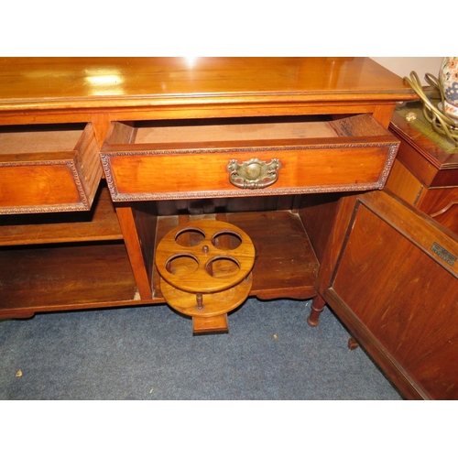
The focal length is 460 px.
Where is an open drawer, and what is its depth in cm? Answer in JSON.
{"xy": [246, 156], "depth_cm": 99.5}
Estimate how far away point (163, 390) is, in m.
1.379
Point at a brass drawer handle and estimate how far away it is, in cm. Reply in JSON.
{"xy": [253, 173], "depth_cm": 101.6}
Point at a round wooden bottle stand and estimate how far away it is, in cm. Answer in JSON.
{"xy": [205, 271], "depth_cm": 131.7}
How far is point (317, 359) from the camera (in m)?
1.469
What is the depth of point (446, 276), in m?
0.980
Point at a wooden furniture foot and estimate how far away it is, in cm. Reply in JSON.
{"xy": [316, 310], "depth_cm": 151.9}
